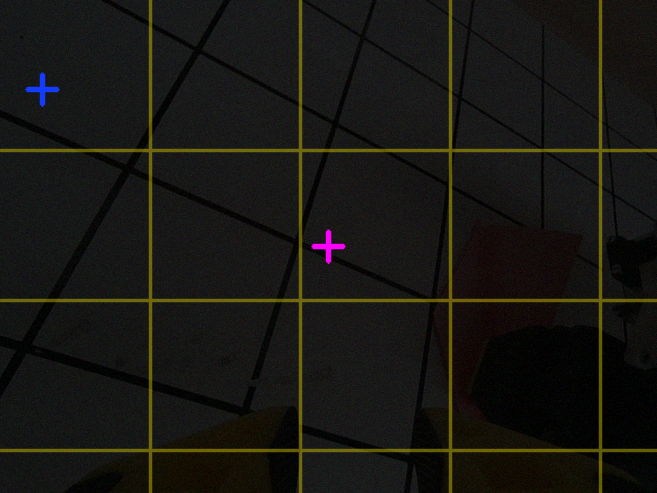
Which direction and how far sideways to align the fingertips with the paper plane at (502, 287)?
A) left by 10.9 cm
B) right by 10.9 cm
B
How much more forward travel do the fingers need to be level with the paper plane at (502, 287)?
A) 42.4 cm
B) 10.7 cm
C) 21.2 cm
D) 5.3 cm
C
